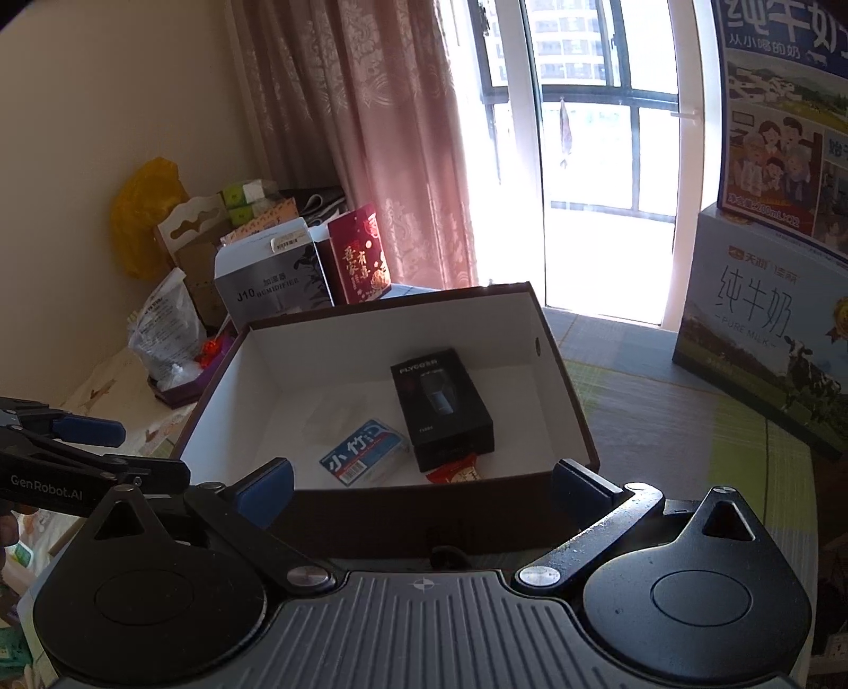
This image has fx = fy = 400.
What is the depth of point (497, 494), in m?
0.243
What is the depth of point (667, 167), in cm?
110.8
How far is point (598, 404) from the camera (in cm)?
41.8
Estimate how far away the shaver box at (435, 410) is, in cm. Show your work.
Real size ≈ 7.8 cm
Edge pixels: (405, 420), (479, 396)
Size in pixels = √((479 − 405)² + (420 − 396)²) = 78 px
Distance from the camera = focal length × real size ÷ size in pixels = 400 × 7.8 ÷ 78 = 40.0 cm
